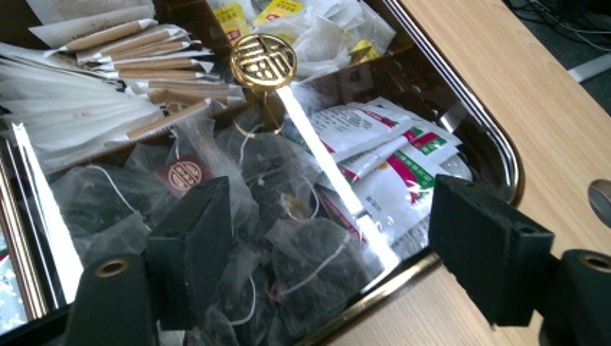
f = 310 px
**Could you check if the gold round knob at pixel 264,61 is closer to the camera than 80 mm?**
Nope.

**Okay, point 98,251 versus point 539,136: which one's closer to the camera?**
Point 98,251.

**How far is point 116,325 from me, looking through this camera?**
48 mm.

